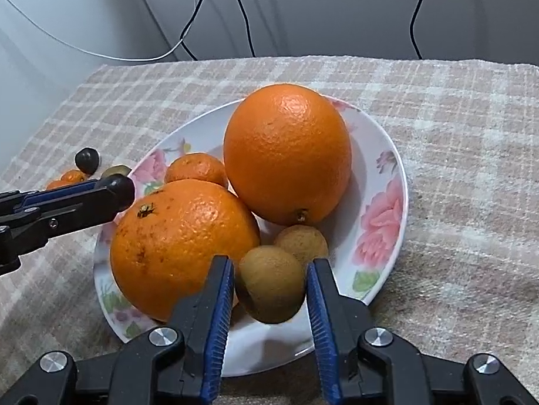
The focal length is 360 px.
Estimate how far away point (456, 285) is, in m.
0.15
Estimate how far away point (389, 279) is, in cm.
16.3
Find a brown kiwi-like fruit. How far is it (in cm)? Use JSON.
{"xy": [271, 278], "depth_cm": 11.8}
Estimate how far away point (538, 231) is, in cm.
14.6
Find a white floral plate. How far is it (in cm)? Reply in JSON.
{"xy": [363, 231], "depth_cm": 16.2}
